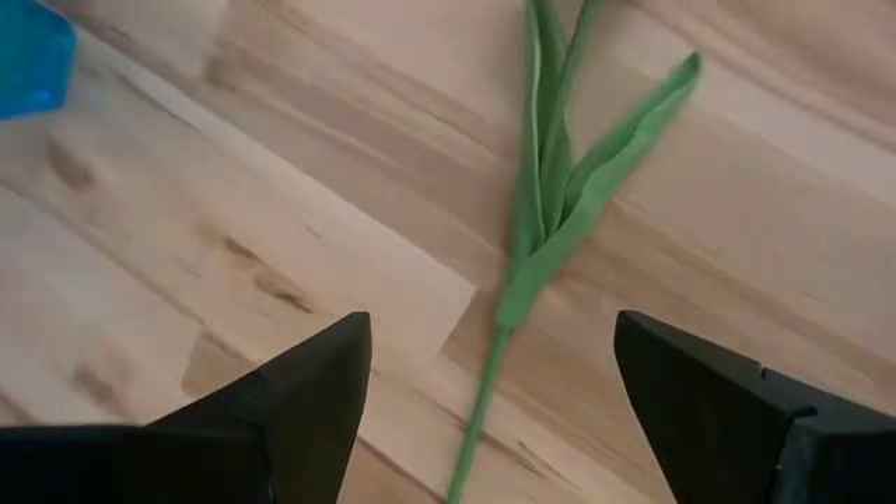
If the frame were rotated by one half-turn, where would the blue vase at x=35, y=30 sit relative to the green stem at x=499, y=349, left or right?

Right

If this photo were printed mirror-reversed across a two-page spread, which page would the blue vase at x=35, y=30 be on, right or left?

Right

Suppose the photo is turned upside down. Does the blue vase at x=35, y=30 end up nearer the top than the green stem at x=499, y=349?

No

